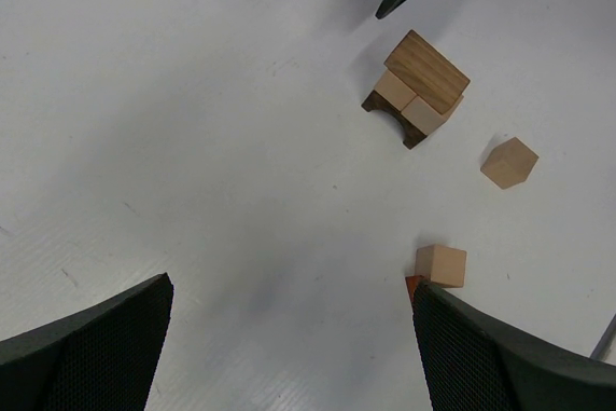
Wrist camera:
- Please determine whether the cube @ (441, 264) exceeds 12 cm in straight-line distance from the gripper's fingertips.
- yes
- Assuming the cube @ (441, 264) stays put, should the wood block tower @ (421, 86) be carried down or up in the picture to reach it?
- down
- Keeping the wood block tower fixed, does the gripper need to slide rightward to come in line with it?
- yes
